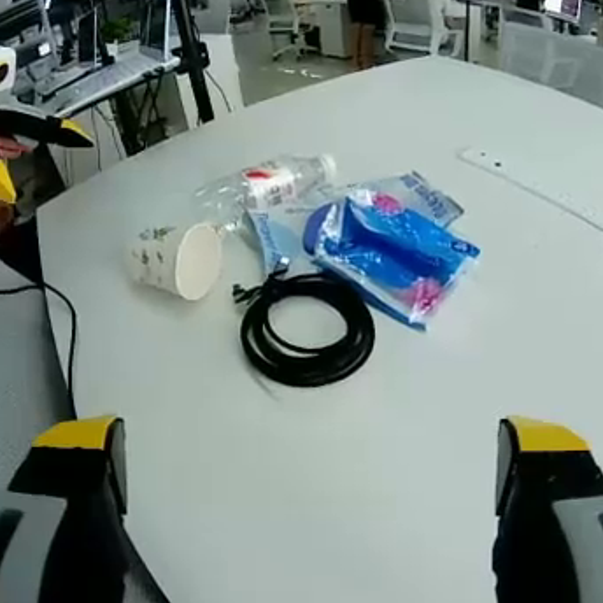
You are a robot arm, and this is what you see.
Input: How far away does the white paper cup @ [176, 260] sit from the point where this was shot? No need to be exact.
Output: roughly 12 inches
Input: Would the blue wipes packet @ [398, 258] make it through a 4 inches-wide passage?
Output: no
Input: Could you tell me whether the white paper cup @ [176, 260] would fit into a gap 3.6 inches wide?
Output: yes
